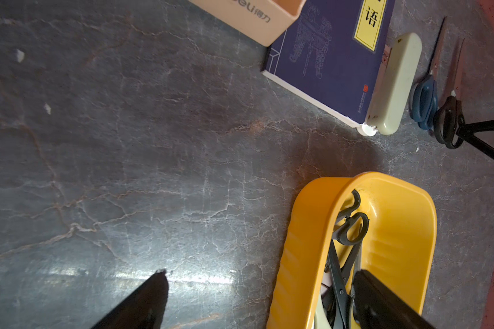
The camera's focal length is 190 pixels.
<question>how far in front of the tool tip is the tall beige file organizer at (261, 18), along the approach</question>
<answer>11.4cm.</answer>
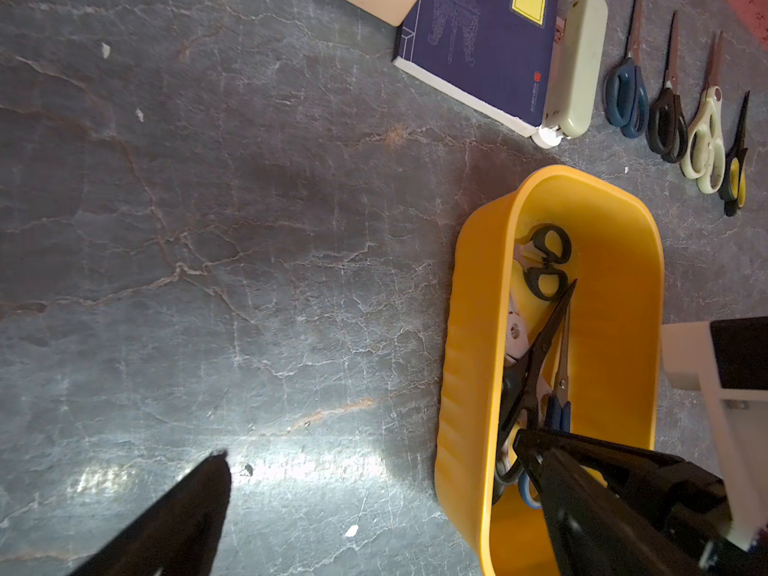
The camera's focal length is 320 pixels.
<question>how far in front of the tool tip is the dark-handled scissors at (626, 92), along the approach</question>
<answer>31.3cm.</answer>
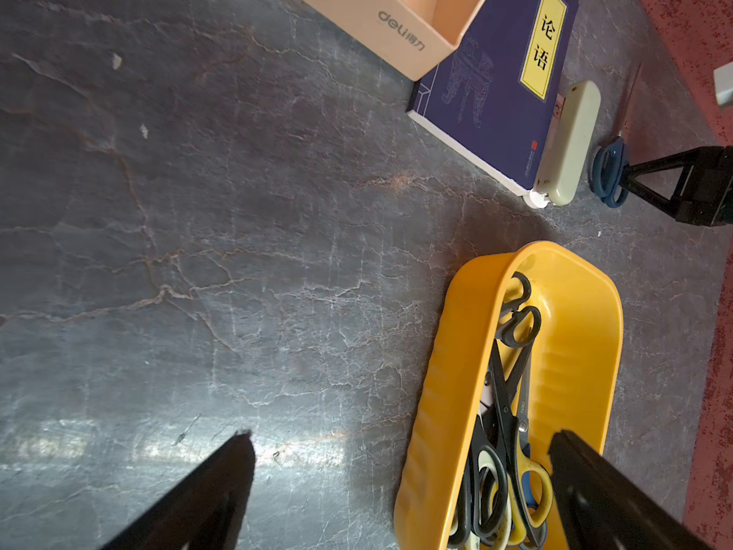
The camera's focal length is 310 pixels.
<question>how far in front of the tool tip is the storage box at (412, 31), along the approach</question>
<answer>15.6cm.</answer>
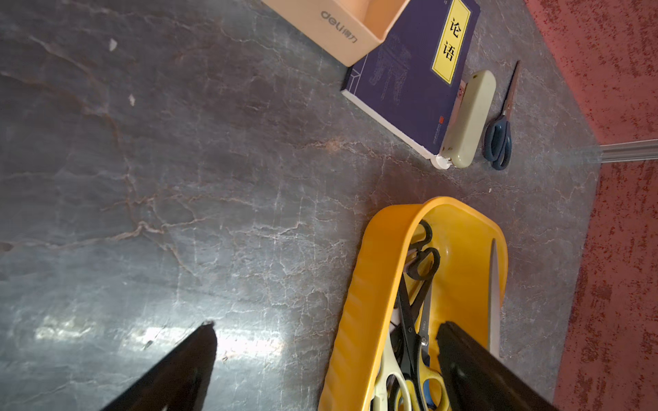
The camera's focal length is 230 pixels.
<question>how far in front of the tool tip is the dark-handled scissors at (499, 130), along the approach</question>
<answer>28.1cm.</answer>
